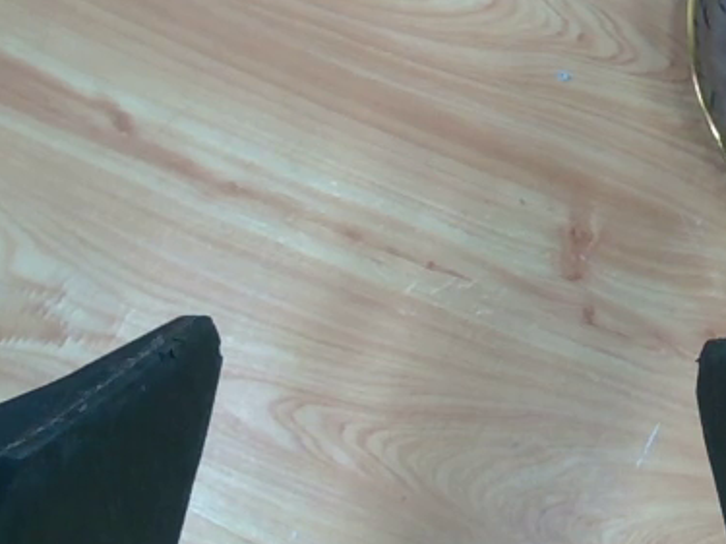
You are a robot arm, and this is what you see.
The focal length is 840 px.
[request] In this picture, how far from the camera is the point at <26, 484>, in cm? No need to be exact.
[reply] roughly 9 cm
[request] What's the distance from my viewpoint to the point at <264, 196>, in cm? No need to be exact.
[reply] roughly 38 cm
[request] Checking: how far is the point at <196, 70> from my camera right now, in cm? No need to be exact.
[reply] roughly 38 cm
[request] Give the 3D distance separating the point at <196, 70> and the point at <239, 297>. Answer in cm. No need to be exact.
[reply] roughly 10 cm
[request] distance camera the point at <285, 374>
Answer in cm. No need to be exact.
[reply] roughly 37 cm
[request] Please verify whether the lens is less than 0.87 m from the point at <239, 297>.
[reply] yes
